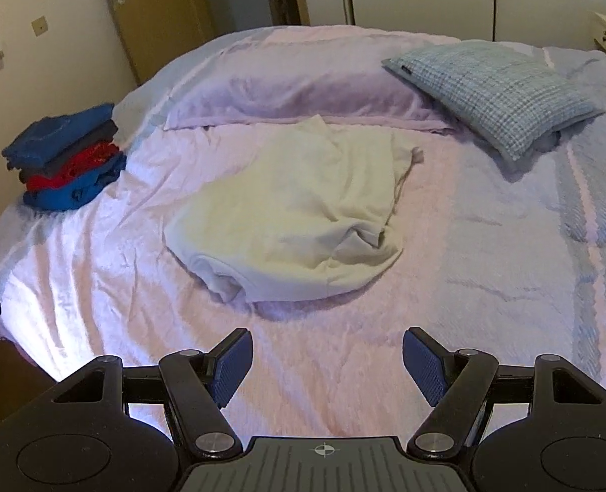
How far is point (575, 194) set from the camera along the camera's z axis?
575 mm

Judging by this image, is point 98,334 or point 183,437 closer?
point 183,437

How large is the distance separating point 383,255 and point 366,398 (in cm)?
22.5

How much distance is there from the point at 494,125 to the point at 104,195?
914mm

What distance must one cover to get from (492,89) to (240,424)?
77.4 centimetres

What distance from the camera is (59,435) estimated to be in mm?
52

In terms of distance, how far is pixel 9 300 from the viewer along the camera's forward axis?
64.3 cm

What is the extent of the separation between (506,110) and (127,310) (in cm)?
82.1

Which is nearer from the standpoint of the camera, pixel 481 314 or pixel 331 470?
pixel 331 470

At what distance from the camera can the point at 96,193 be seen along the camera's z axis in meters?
0.846

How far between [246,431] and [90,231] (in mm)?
593

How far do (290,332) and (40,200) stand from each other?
0.793 m

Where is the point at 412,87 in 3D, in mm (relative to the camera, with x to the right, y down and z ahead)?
(256, -377, 795)

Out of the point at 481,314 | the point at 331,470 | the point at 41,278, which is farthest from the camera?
the point at 41,278

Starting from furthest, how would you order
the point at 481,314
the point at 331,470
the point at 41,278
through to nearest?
1. the point at 41,278
2. the point at 481,314
3. the point at 331,470

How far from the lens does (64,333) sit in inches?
22.47

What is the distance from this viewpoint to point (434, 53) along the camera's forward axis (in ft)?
2.472

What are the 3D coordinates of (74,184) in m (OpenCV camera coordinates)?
(-0.582, -0.157, 0.807)

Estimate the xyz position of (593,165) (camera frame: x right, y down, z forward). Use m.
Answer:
(0.615, -0.173, 0.596)

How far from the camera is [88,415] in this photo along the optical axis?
0.198 feet

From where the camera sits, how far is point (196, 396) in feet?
0.243

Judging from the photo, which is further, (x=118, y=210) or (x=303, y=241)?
(x=118, y=210)

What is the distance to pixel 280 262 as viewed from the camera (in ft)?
1.853
